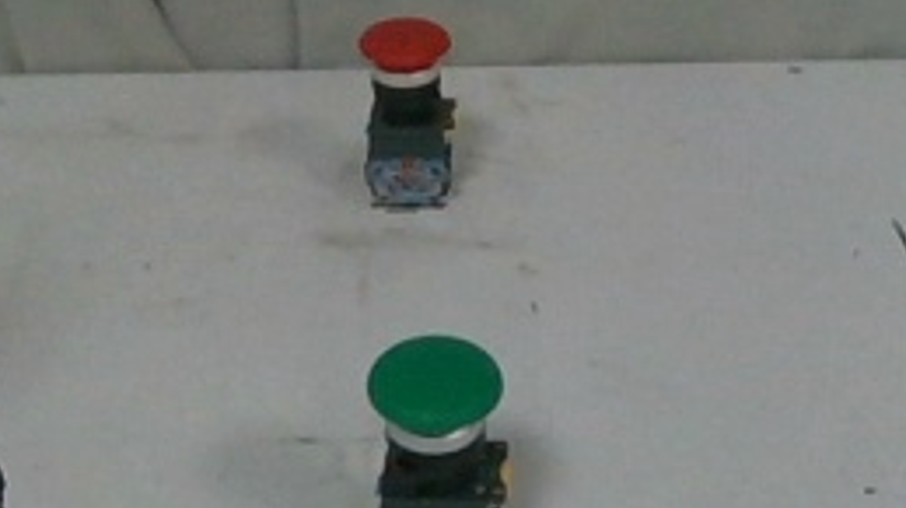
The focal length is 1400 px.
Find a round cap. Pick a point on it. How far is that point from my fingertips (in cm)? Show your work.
Where the fingertips would meet: pixel (513, 460), depth: about 10.0 cm
Round cap: pixel (439, 383), depth: about 39.6 cm
Forward = object depth - fingertip depth = 39.6 - 10.0 = 29.6 cm
Right of the fingertips: about 0.2 cm
Down from the fingertips: about 4.5 cm
Distance = sqrt(forward^2 + right^2 + down^2) = sqrt(29.6^2 + 0.2^2 + 4.5^2) = 29.9 cm
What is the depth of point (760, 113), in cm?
66.2
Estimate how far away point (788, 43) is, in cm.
69.5
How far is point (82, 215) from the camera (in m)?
0.61
